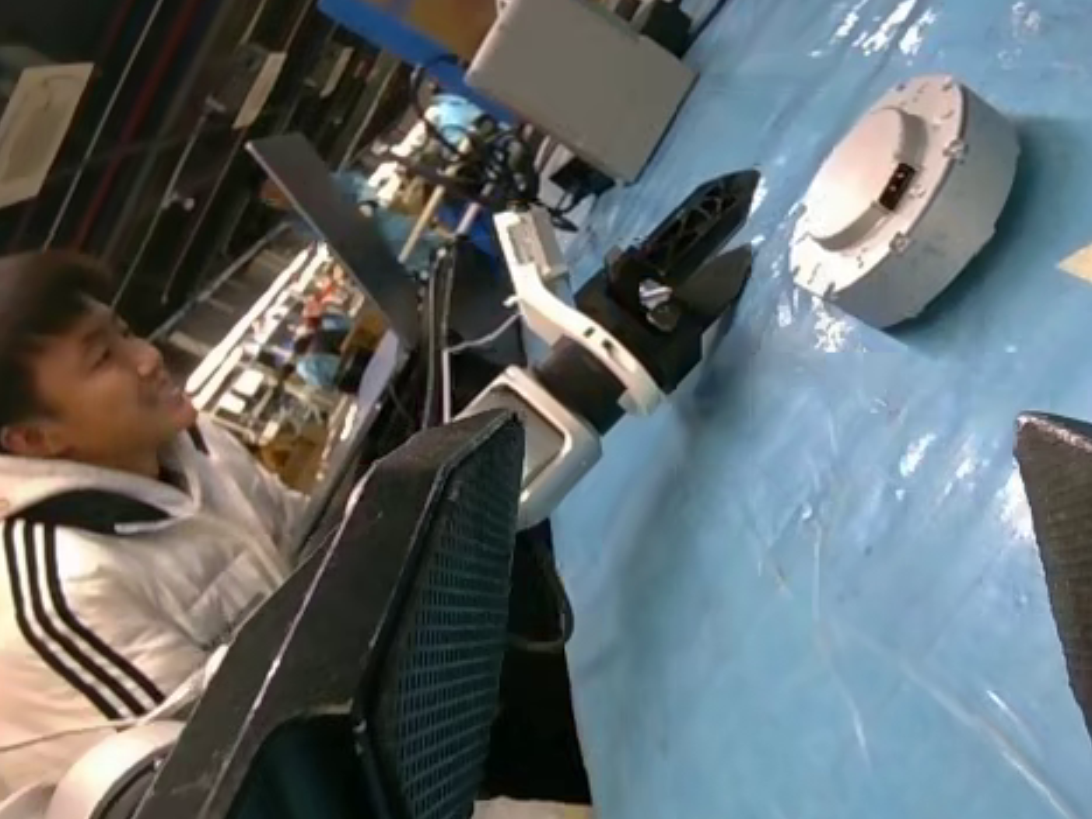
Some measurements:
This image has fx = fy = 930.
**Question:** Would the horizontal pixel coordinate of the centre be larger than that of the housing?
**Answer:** No.

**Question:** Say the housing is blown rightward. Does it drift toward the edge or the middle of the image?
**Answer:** The edge.

